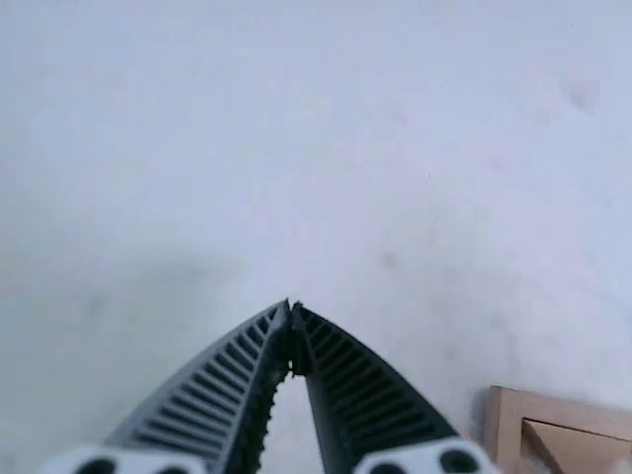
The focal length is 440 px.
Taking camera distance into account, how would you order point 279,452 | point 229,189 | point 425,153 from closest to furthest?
point 279,452 → point 229,189 → point 425,153

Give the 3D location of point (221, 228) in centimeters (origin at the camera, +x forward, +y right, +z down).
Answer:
(17.3, -3.7, -0.4)

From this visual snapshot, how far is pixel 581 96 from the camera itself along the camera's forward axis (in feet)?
0.738

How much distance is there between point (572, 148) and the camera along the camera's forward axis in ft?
0.704

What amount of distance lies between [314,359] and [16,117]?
15.2 centimetres

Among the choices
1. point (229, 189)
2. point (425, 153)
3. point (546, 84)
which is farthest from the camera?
point (546, 84)

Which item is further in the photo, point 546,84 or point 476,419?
point 546,84

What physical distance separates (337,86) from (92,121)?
103 millimetres

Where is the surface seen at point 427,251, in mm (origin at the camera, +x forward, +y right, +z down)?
(186, 46, 5)

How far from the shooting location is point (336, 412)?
0.292 feet

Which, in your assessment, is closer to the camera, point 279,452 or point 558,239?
point 279,452

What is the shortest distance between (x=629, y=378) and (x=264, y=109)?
0.629 ft

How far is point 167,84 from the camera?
0.608 feet

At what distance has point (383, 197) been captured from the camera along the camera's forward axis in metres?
0.189

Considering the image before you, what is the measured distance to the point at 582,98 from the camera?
225 mm

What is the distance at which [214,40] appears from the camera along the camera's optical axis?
0.195 m

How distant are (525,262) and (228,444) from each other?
15.8cm

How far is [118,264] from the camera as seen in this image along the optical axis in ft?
0.532

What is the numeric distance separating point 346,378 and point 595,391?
0.142m

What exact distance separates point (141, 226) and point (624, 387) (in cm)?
20.6

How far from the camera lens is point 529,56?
0.742 feet

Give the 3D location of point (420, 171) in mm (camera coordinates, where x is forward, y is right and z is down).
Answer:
(196, 45, -30)
